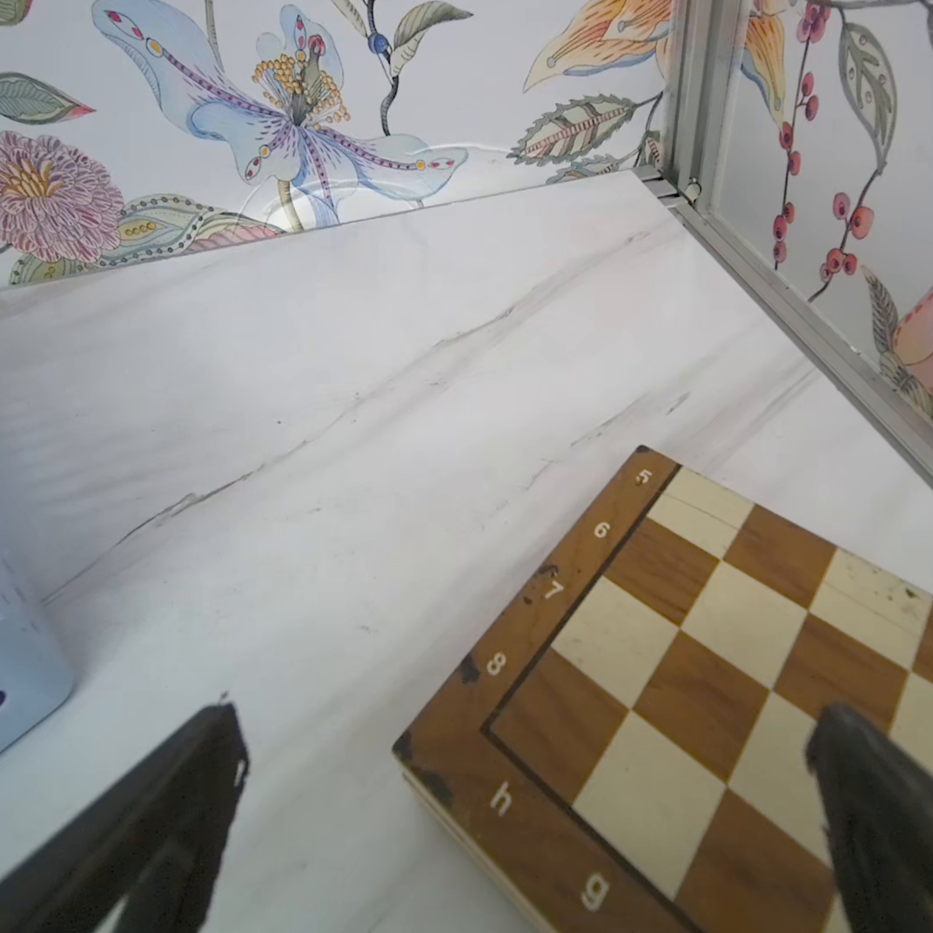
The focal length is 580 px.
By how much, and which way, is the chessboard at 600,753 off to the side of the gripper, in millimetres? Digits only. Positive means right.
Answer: +19
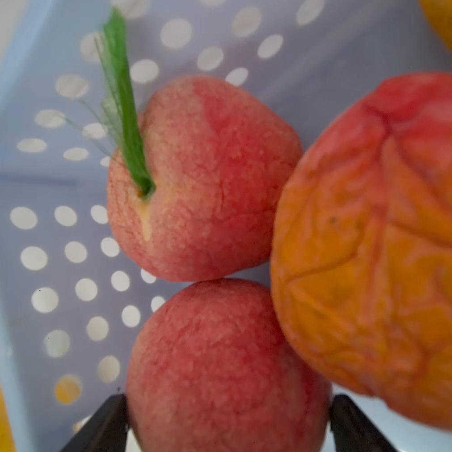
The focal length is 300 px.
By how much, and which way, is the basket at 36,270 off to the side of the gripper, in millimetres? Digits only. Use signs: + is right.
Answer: -70
